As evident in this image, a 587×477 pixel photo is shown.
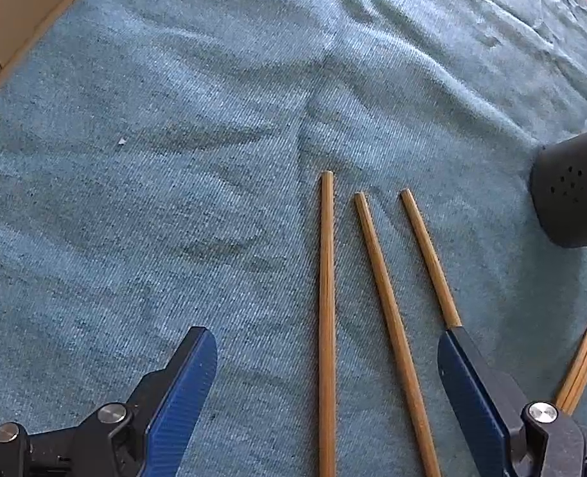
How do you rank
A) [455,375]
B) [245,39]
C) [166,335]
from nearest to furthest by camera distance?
[455,375] < [166,335] < [245,39]

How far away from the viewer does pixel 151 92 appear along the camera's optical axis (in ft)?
0.553

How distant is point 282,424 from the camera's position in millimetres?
162

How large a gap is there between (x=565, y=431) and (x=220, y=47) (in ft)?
0.676

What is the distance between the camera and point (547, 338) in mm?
213

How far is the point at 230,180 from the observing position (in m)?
0.174

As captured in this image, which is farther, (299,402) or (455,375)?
(299,402)

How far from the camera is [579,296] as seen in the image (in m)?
0.229

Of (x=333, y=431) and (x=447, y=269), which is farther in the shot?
(x=447, y=269)

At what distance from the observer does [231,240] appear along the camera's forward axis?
0.170 m

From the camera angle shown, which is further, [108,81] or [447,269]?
[447,269]

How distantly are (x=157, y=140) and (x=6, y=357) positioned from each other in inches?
4.69

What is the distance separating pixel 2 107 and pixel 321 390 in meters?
0.202

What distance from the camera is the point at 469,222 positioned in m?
0.208

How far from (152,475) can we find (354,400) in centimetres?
12.5

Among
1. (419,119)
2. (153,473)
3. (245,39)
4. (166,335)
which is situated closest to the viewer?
(153,473)

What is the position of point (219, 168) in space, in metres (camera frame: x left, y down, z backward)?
(0.034, -0.031, -0.174)

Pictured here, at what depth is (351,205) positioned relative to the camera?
0.618 ft

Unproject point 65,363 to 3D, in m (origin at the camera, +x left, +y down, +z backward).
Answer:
(0.096, 0.052, -0.140)

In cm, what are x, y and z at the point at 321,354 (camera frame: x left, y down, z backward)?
(-1.2, 5.1, -17.0)

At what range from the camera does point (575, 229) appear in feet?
0.671

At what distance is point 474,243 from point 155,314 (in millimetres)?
170

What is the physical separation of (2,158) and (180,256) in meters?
0.099
